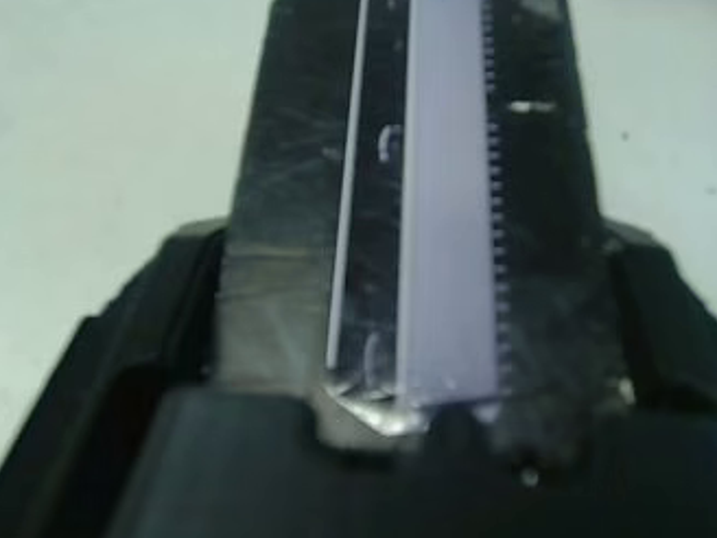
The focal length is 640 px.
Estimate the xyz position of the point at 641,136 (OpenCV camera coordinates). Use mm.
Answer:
(98, -46, 219)

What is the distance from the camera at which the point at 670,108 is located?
0.230m

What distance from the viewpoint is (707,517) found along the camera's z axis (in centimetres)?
4.9

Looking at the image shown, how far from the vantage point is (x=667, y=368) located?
0.074 meters

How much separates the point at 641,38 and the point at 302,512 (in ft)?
0.830

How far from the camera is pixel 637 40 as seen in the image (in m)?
0.246

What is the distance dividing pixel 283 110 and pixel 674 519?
7.7 cm

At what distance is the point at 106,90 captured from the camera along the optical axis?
7.41 inches

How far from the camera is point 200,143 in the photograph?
18.5 cm

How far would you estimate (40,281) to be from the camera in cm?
15.6

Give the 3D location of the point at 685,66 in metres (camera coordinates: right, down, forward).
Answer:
(0.127, -0.079, 0.244)

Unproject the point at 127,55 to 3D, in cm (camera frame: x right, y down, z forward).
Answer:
(-6.7, -6.2, 19.6)

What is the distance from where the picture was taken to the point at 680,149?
0.720ft

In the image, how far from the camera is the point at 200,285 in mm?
90

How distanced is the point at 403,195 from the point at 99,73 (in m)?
0.136
